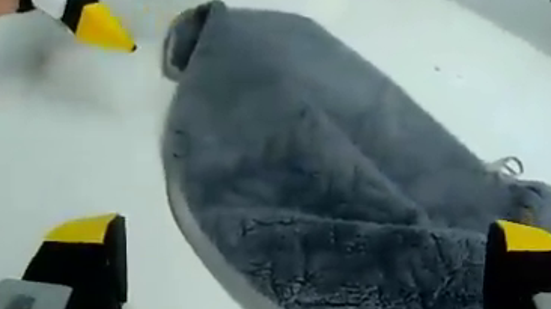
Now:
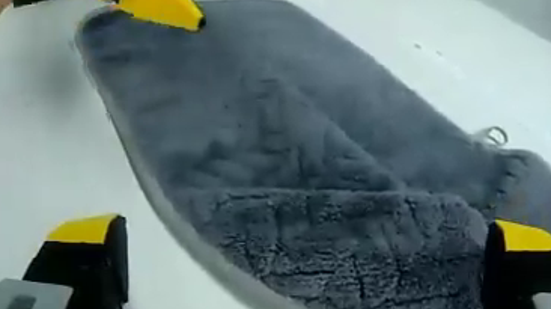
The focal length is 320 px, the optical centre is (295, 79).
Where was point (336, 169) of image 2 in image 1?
[362, 198]
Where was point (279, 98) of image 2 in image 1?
[302, 120]
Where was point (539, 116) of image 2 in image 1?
out of view
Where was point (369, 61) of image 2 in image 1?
[390, 83]
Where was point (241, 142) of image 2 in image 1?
[269, 161]
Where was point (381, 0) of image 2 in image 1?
[399, 19]
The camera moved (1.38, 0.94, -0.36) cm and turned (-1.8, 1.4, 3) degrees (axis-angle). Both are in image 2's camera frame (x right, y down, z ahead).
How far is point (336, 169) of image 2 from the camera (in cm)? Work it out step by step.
Match in image 1: (362, 198)
Lens distortion: too large to triangulate
Depth by eye ≈ 19.2 cm
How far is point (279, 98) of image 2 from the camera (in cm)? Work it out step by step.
Match in image 1: (302, 120)
Lens distortion: small
Corrected for the turn = (302, 120) rotated by (1.8, -1.4, -3) degrees = (296, 110)
Shift in x = 296 − 279 = 17 px
Pixels from centre = 296 − 295 = 1 px
Depth = (focal length × move right − pixels from centre × move ahead) ÷ shift = (320 × 1.38 − 1 × (-0.36)) ÷ 17 = (441.6 − (-0.36)) ÷ 17 = 441.96 ÷ 17 = 26.0 cm
